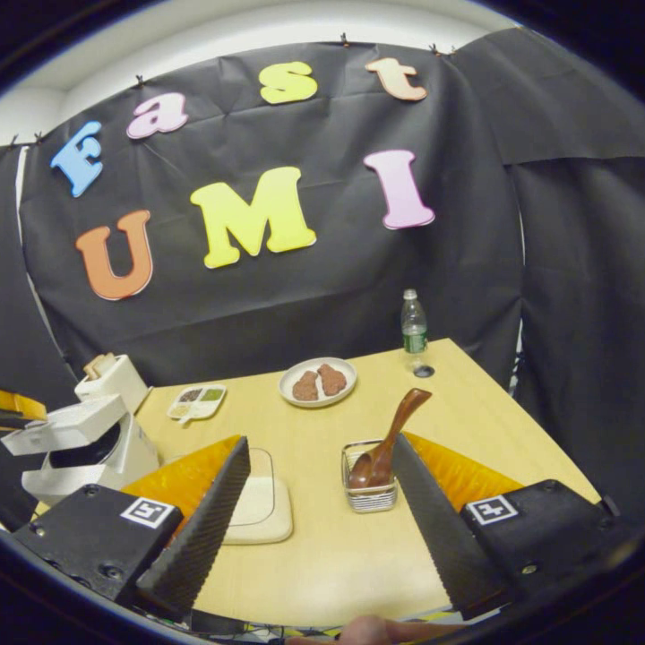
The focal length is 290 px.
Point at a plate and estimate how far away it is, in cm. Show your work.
Pixel: (292, 374)
Edges: (279, 382), (356, 382)
Apparent size = 356 - 279 = 77 px
Physical size ≈ 20.3 cm
Distance = focal length * physical size / apparent size = 290 * 20.3 / 77 = 76.5 cm
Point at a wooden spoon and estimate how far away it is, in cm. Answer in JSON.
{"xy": [372, 471], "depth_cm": 34.6}
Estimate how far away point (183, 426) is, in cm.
64.5
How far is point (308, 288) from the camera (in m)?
0.87
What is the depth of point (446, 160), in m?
0.75
